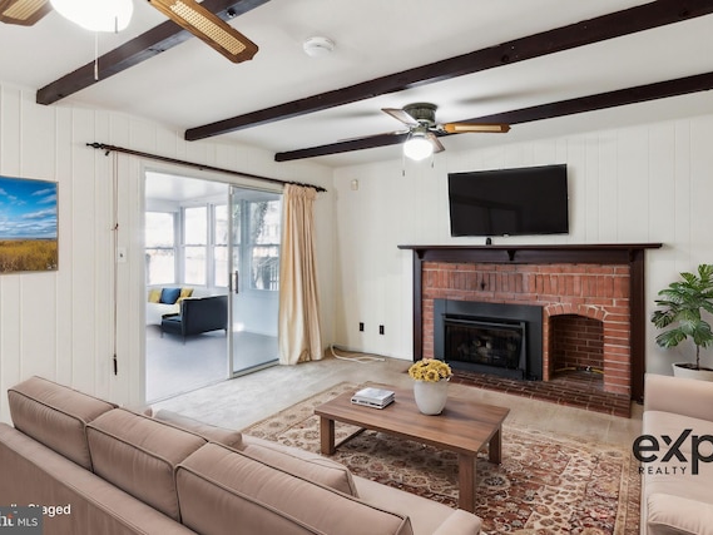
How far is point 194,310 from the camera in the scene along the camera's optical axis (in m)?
6.24

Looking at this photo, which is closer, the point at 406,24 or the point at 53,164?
the point at 406,24

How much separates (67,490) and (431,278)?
409cm

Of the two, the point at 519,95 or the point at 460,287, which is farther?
the point at 460,287

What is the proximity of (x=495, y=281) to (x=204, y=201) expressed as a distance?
5.27 metres

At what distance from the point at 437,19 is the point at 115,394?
3.54 m

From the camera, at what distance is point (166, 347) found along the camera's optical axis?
6.14 meters

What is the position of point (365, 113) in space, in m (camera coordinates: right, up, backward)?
(0.07, 1.26, -3.56)

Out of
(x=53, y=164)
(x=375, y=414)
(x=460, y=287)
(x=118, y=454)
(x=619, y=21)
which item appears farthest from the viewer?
(x=460, y=287)

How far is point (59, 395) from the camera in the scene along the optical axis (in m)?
1.67

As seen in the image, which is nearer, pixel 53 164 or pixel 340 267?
pixel 53 164

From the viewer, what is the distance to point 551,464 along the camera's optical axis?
271 cm

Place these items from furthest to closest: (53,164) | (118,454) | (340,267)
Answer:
(340,267)
(53,164)
(118,454)

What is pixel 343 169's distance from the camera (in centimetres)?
573

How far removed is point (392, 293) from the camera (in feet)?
17.6

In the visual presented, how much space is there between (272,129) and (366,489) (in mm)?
3311

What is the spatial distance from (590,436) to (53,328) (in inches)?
155

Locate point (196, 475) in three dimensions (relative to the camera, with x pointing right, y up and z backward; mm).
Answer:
(-423, -549, -1149)

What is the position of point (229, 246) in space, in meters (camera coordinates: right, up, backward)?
(-1.33, 0.22, -4.58)

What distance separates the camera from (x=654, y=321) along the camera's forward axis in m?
3.69

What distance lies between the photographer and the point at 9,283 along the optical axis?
9.63 feet

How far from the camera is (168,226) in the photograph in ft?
26.2

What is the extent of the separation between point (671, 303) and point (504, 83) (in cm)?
232
